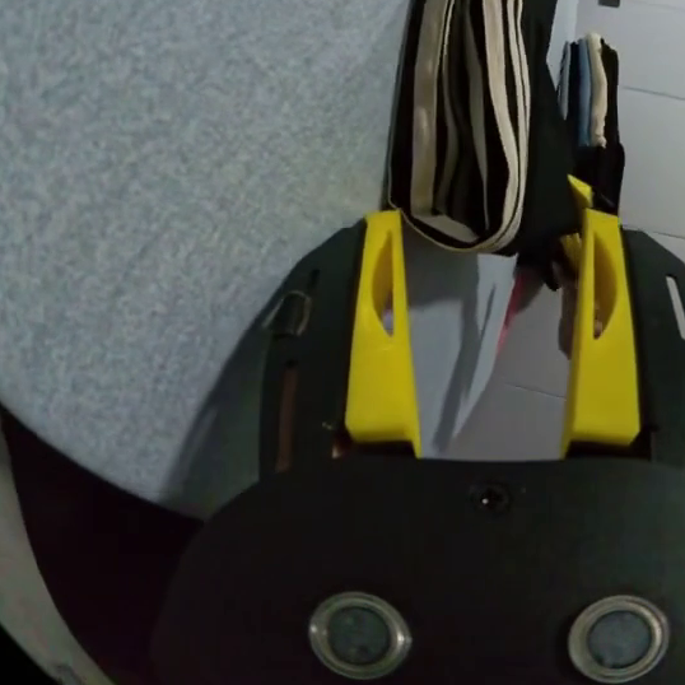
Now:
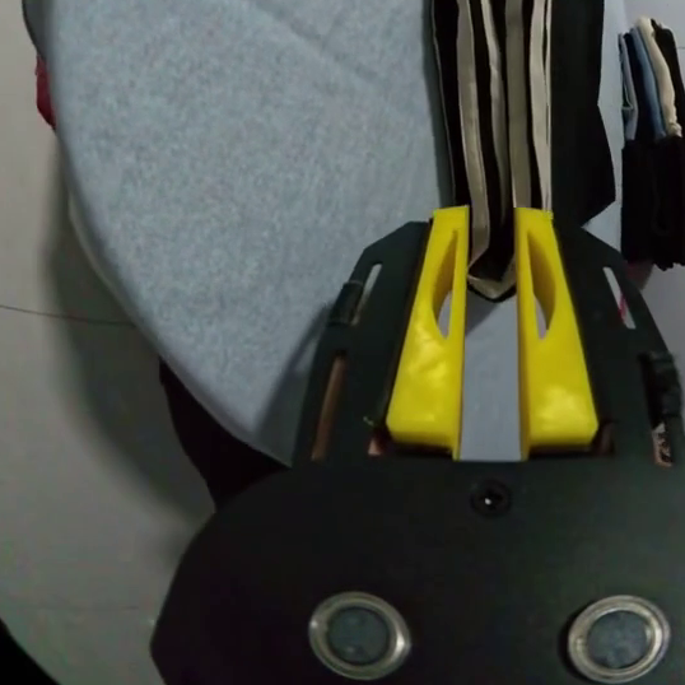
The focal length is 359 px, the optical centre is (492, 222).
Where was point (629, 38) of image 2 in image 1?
[575, 47]
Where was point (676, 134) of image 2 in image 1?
[600, 145]
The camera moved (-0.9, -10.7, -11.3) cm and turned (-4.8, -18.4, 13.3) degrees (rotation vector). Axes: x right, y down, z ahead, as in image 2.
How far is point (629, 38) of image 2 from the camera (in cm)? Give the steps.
Same point in image 1: (575, 47)
Lens distortion: too large to triangulate
Depth by eye ≈ 83.9 cm
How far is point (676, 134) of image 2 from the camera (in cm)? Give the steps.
Same point in image 1: (600, 145)
Lens distortion: too large to triangulate
Depth by eye ≈ 77.1 cm
